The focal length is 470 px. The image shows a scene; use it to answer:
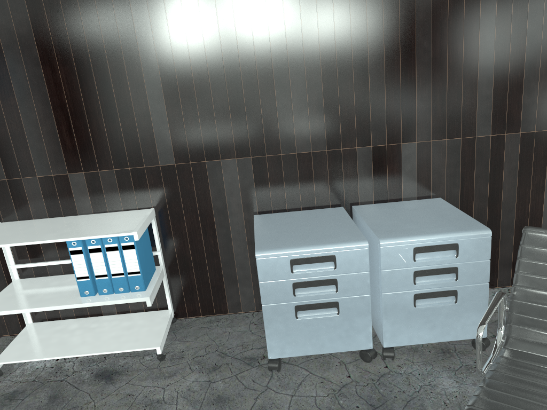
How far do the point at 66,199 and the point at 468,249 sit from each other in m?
1.93

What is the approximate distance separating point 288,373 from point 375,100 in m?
1.37

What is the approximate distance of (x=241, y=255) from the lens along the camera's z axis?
8.40ft

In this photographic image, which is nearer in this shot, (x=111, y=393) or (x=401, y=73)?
(x=111, y=393)

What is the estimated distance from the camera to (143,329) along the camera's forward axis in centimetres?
244

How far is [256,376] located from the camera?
212 cm

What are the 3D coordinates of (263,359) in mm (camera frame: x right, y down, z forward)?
(-49, 731, 2240)

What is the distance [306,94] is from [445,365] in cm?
140

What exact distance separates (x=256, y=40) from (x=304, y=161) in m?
0.63

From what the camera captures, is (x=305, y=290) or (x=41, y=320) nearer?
(x=305, y=290)

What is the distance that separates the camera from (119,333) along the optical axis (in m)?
2.42

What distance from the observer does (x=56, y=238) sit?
6.77 feet

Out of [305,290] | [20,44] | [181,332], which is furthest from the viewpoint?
[181,332]

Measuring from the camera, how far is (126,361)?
91.5 inches

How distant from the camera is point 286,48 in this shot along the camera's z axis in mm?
2262

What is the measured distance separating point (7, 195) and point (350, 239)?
1.73 metres

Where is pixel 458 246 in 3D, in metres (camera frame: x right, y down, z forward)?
(0.77, 0.17, 1.97)

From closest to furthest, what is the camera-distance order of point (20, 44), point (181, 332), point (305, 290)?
1. point (305, 290)
2. point (20, 44)
3. point (181, 332)

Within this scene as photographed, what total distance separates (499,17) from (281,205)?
4.57ft

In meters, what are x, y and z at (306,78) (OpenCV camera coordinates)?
(0.16, -0.61, 2.30)

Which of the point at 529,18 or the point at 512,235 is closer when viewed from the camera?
the point at 529,18

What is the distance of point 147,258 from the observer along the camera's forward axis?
7.63 ft

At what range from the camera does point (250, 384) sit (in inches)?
81.6
